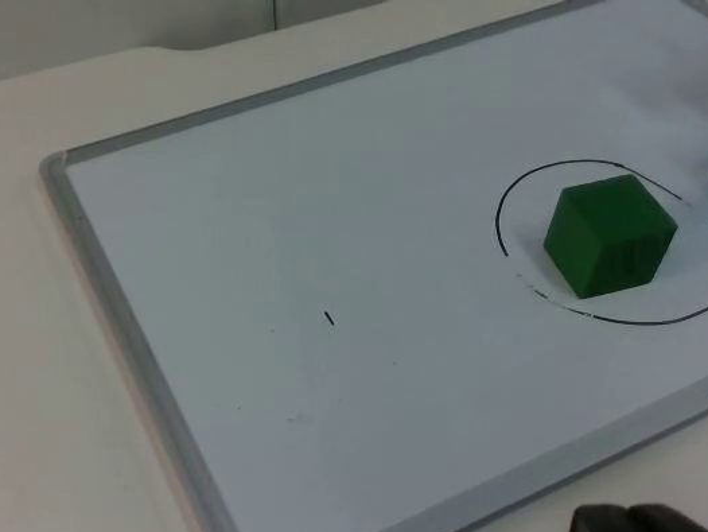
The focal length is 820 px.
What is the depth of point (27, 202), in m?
0.59
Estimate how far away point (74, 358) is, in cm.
49.5
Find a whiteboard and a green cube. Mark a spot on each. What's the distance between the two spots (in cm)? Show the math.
Whiteboard: at (369, 362), depth: about 48.4 cm
Green cube: at (611, 232), depth: about 47.9 cm
Offset across the image: about 15.8 cm
Depth offset = 48.4 - 47.9 = 0.5 cm
Distance = sqrt(offset across the image^2 + depth offset^2) = sqrt(15.8^2 + 0.5^2) = 15.8 cm
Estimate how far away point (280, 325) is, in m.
0.51
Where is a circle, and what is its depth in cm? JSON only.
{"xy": [687, 290], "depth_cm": 51.4}
